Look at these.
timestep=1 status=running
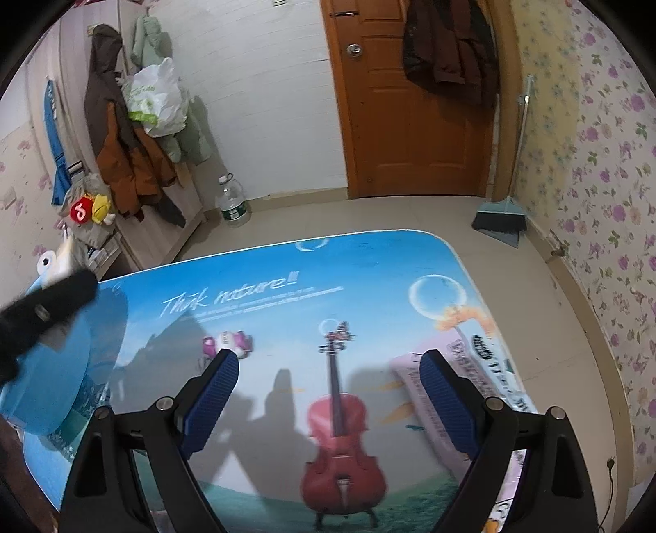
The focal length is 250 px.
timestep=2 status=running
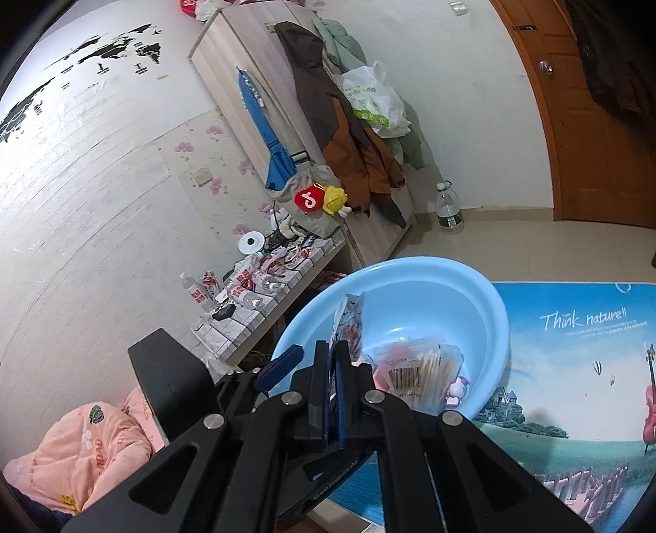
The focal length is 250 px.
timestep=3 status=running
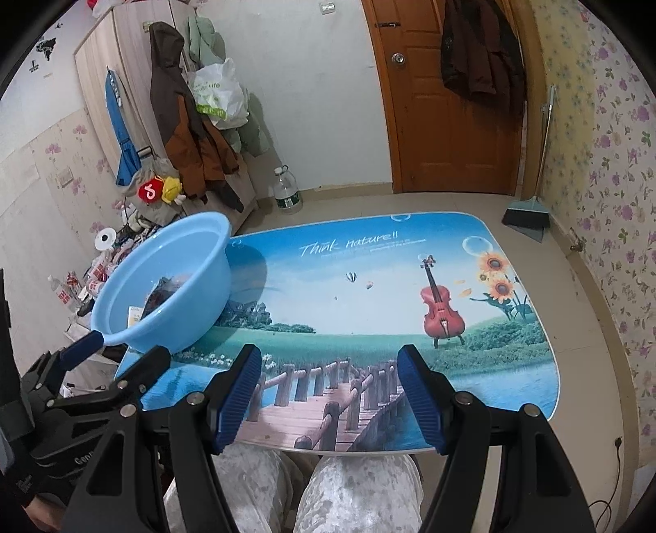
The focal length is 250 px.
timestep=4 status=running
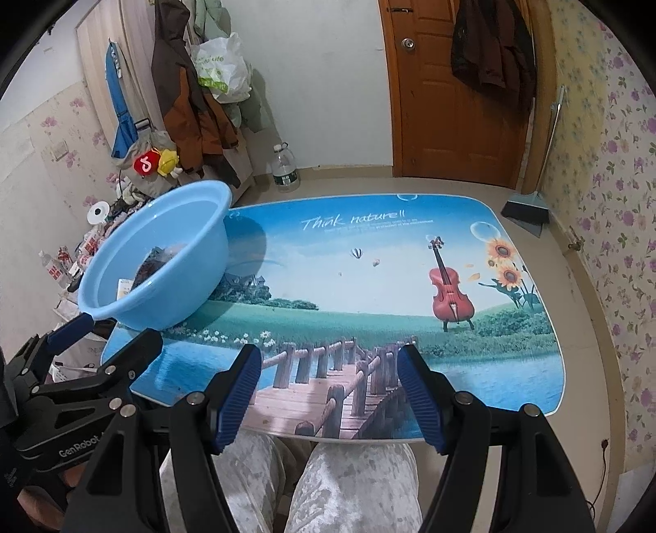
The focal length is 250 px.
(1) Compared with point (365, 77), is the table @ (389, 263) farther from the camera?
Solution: Nope.
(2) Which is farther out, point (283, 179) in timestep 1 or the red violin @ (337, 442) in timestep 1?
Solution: Point (283, 179) in timestep 1.
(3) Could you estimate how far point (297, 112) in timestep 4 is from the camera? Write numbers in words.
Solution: One hundred thirty-one centimetres.
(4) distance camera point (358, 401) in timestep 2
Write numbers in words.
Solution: Eight centimetres.
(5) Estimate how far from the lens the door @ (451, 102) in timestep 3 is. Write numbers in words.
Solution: One hundred six centimetres.
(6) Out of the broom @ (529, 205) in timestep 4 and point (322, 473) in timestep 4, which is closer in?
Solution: Point (322, 473) in timestep 4.
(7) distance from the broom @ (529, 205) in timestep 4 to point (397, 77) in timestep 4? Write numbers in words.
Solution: One hundred three centimetres.
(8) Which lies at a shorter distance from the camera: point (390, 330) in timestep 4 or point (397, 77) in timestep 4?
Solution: Point (390, 330) in timestep 4.
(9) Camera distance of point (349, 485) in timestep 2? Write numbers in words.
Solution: Twenty centimetres.
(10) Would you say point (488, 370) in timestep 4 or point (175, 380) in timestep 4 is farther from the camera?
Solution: Point (175, 380) in timestep 4.
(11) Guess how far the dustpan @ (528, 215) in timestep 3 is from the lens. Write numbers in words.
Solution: One hundred four centimetres.
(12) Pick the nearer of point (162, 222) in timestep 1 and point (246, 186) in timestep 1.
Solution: Point (162, 222) in timestep 1.
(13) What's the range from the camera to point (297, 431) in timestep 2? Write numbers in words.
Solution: Seven centimetres.
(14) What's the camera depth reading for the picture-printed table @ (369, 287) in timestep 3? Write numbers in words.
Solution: Thirty-two centimetres.
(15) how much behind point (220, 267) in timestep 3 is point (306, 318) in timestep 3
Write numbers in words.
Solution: Four centimetres.
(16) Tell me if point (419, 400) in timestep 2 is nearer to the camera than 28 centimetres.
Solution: Yep.
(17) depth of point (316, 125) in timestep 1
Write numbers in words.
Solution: One hundred eighteen centimetres.
